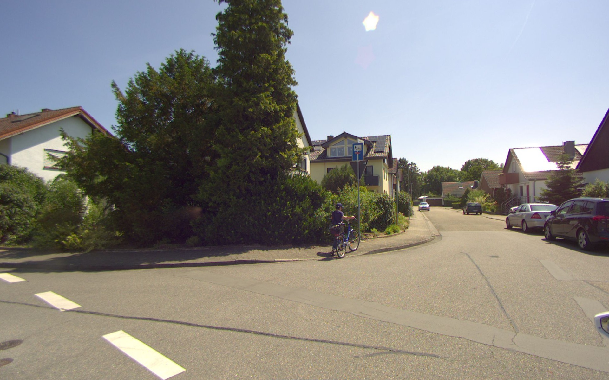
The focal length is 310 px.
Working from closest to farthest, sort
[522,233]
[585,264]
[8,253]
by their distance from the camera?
[585,264]
[8,253]
[522,233]

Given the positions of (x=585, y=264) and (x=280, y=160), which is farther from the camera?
(x=280, y=160)

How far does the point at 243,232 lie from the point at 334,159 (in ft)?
97.1

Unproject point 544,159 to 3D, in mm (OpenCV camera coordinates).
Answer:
(25511, -3387, 33489)

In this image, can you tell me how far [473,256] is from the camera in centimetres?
848

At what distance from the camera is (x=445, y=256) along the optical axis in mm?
8520

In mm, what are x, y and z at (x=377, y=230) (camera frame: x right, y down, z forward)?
(2962, 1527, 13094)

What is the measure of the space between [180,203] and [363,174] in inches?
1057

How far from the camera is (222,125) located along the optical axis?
9922mm

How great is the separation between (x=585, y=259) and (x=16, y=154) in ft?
93.3

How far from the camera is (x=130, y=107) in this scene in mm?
11727

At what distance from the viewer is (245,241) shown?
9.87 m

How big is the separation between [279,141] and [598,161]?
21869mm

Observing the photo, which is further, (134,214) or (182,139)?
(182,139)

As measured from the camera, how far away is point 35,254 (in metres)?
8.99

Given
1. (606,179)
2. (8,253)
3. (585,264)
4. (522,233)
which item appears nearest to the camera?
(585,264)

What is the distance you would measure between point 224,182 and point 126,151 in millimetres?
5152

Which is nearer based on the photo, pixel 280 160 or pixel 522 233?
pixel 280 160

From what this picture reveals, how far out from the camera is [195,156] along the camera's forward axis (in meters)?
10.4

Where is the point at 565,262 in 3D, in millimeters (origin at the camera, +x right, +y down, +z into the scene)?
(6329, 1661, 7656)

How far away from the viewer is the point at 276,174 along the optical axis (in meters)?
10.4

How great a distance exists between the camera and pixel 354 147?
11635mm

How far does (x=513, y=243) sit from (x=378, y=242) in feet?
15.6
